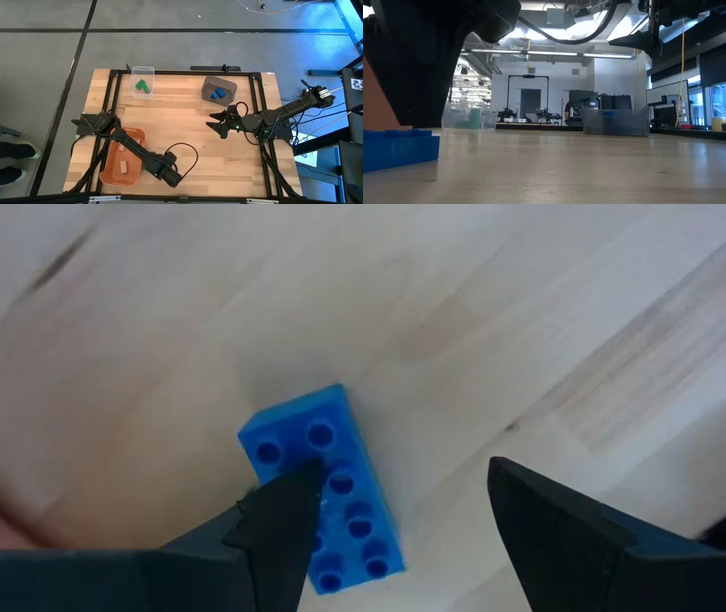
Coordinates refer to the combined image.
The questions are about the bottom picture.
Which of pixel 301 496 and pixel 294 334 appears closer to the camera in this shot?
pixel 301 496

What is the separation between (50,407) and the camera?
128 mm

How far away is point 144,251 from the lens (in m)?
0.114

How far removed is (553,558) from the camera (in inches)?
2.69

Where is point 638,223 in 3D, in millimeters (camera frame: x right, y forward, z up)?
(90, 120, 63)

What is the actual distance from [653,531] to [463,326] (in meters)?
0.084

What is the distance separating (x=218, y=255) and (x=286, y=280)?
22mm

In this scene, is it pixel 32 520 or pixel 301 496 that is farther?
pixel 32 520

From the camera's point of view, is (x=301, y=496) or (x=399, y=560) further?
(x=399, y=560)

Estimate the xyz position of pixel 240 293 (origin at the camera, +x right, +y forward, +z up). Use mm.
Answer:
(-42, 120, 39)

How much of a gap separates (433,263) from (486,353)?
1.45 inches

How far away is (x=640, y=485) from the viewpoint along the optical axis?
15.6 centimetres

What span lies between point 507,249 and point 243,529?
11.6cm

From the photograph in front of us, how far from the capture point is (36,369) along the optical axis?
12.4 centimetres

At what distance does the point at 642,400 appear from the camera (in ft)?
0.467

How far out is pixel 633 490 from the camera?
0.156 m

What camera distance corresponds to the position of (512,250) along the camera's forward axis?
0.396 ft
